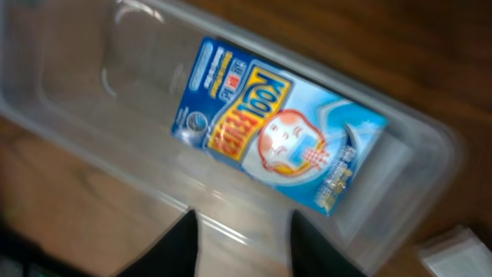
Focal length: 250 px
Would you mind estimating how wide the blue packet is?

10.0 centimeters

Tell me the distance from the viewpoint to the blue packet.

22.1 centimeters

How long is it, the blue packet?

17.0 centimeters

